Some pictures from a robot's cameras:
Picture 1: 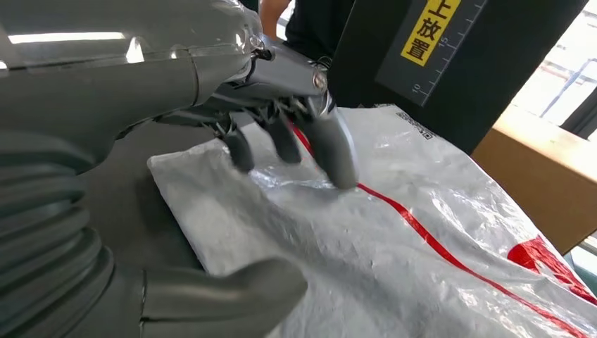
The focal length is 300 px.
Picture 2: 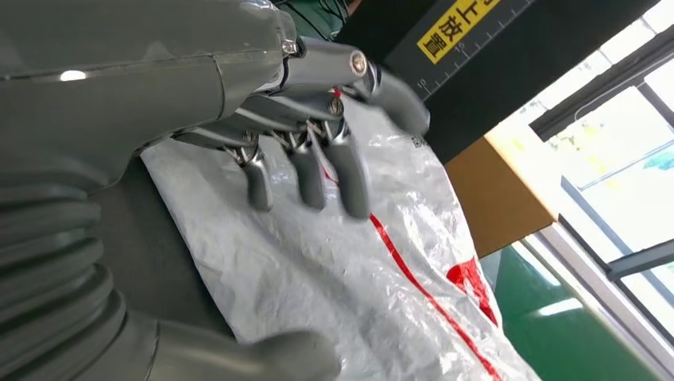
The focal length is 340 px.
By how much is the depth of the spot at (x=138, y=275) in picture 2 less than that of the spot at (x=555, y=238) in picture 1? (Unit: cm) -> 10 cm
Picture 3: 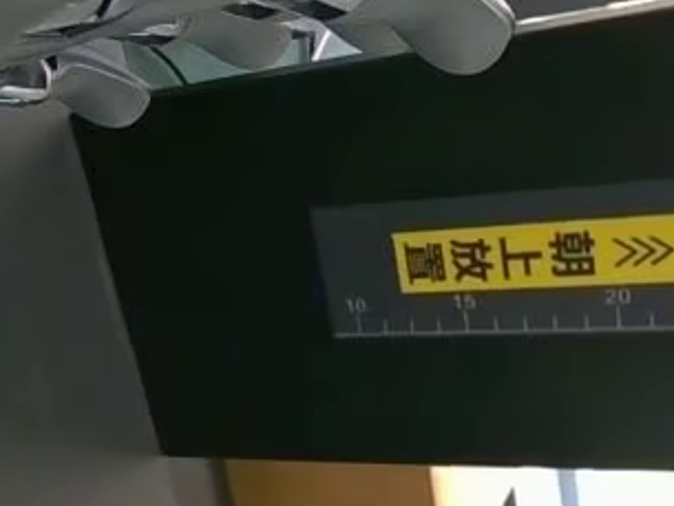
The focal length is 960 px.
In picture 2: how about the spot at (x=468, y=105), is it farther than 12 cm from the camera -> Yes
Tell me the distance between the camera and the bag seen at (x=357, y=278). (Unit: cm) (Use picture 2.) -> About 17 cm
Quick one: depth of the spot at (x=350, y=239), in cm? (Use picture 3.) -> About 33 cm
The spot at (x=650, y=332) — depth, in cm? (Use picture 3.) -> About 31 cm
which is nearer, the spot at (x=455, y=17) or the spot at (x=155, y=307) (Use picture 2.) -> The spot at (x=155, y=307)
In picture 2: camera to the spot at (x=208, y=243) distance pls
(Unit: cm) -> About 19 cm
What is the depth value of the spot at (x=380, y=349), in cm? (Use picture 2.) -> About 16 cm
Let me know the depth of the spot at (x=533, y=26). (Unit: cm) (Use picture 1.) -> About 19 cm
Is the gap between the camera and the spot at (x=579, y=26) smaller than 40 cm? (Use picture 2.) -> Yes
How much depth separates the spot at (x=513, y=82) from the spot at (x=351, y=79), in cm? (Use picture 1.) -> About 7 cm
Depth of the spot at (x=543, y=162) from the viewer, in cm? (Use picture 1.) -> About 27 cm
